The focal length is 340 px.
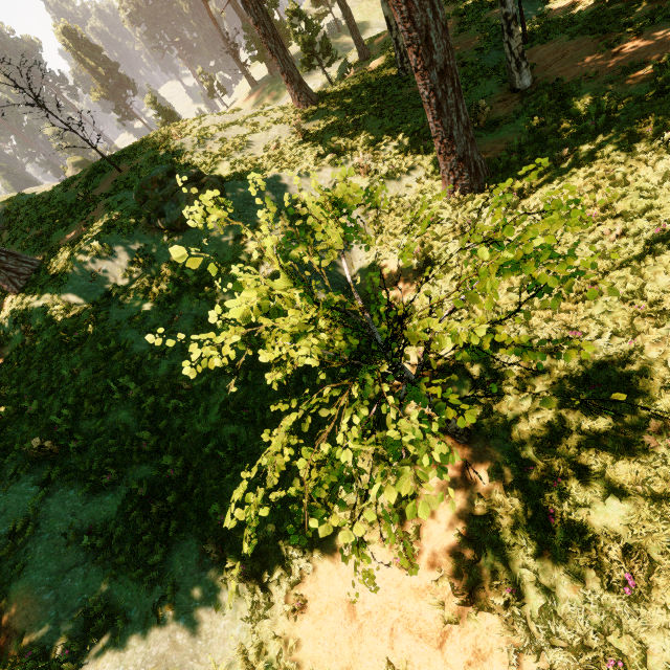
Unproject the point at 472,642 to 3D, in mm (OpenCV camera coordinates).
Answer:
(1904, 4249, 4633)

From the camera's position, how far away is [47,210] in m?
19.2

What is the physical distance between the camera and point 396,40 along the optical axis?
15172 millimetres

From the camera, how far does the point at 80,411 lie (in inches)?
357

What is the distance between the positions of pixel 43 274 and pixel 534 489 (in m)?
16.9

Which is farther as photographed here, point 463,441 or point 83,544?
point 83,544

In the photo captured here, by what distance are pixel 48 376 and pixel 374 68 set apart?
2104 cm

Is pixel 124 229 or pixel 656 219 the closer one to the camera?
pixel 656 219

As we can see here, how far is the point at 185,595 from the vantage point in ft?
20.4

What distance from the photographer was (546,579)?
461 centimetres

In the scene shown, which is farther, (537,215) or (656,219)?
(537,215)

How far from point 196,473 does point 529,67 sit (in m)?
16.1

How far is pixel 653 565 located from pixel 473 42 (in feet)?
65.8

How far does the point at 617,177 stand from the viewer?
7.55 m

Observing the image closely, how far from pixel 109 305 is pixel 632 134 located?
15591 millimetres

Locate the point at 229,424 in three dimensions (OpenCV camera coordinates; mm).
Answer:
(-2419, 2058, 7703)

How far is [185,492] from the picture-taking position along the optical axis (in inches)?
296

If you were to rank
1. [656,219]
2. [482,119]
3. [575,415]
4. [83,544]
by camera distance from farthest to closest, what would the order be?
1. [482,119]
2. [83,544]
3. [656,219]
4. [575,415]

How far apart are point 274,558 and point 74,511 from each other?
501cm

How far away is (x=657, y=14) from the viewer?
10.3 meters

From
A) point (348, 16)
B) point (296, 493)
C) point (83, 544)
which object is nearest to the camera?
point (296, 493)

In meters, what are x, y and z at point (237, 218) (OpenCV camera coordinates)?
(-3.48, -4.15, 11.91)

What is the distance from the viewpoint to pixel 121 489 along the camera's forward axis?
25.7 ft
